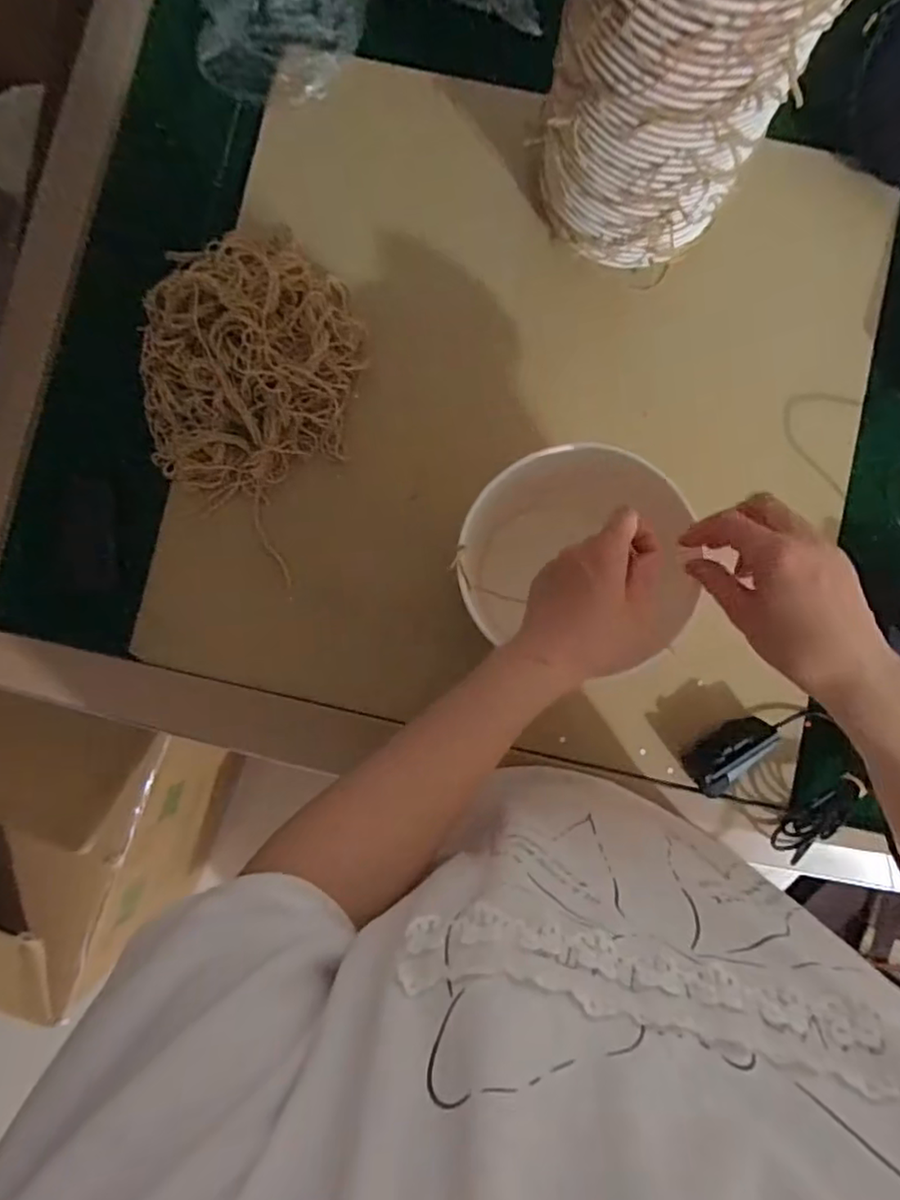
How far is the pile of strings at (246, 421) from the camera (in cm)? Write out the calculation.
Opposite edges: (281, 233), (284, 576)
True span ≈ 30.0 cm
Apparent span = √((284 − 281)² + (576 − 233)²) = 343 px
Focal length ≈ 630 px
Distance from the camera = focal length × true span / apparent span = 630 × 30.0 / 343 = 55.1 cm
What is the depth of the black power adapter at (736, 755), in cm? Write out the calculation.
Opposite edges: (697, 789), (769, 723)
True span ≈ 8.3 cm
Apparent span = √((769 − 697)² + (789 − 723)²) = 98 px
Distance from the camera = focal length × true span / apparent span = 630 × 8.3 / 98 = 53.4 cm
